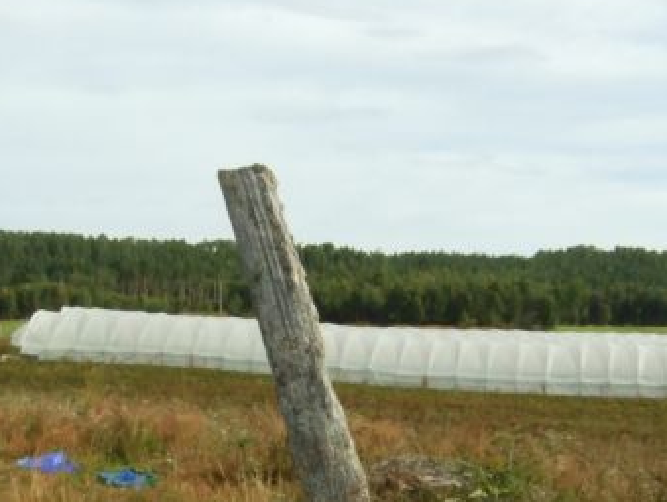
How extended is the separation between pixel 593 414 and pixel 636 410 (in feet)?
8.33

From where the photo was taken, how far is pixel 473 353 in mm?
47708

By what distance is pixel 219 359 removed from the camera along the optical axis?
52.8 meters

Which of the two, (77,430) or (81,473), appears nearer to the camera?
(81,473)

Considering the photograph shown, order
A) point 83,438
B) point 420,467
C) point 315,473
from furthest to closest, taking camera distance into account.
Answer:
point 83,438
point 420,467
point 315,473

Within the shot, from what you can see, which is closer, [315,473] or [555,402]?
[315,473]

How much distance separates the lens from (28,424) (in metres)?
17.1

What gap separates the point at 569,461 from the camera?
10045mm

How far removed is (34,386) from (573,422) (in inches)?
707

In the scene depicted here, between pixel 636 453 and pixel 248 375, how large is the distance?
121 feet

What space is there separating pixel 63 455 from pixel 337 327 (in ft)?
120

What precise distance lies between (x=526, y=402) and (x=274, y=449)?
28.6 meters

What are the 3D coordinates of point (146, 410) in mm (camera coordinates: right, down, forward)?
(-2882, 2455, 18798)

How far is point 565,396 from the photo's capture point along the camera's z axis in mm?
44547

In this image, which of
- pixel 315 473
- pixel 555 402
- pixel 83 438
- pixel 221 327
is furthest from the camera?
pixel 221 327

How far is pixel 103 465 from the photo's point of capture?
15008 millimetres

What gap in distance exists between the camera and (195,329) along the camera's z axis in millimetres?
54566

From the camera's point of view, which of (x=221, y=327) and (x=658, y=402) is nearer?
(x=658, y=402)

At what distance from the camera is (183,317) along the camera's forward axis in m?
56.6

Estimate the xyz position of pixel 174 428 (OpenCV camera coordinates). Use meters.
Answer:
(-2.16, 2.40, 16.54)

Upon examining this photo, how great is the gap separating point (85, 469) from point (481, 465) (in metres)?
6.70

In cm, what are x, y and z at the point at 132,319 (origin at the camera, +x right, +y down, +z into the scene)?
(-943, 324, 5761)

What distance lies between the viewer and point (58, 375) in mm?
46999
